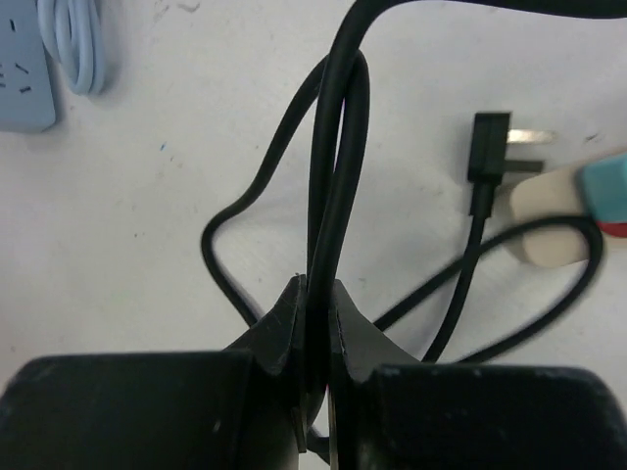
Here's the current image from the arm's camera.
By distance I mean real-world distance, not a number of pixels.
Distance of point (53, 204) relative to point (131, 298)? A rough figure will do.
That's roughly 0.09 m.
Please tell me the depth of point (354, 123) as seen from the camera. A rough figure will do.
Depth: 0.10 m.
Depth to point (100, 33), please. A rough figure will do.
0.25 m.
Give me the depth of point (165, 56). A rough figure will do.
I'd estimate 0.25 m.
